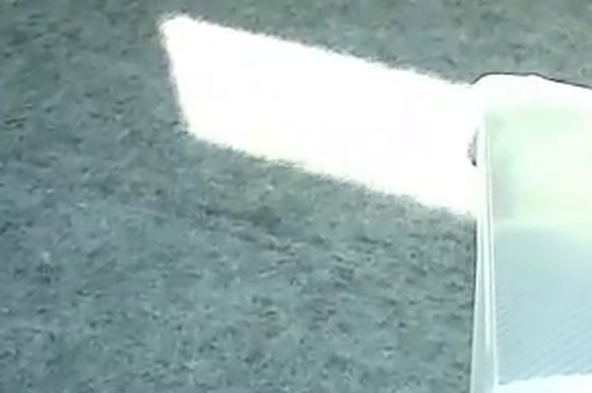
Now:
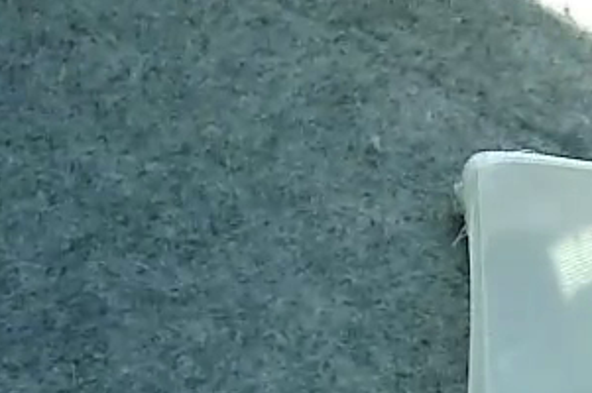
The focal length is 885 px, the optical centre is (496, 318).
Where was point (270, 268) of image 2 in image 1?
out of view
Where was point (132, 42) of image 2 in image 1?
out of view
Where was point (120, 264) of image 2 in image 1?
out of view
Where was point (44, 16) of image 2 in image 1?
out of view
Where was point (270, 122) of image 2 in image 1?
out of view
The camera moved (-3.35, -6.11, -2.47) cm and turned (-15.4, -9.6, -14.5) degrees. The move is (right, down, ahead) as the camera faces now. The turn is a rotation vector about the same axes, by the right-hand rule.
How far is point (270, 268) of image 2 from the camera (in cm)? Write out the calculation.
In image 1: out of view, so can't triangulate
Depth ≈ 28.7 cm
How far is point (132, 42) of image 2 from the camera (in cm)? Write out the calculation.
In image 1: out of view, so can't triangulate
Depth ≈ 30.6 cm
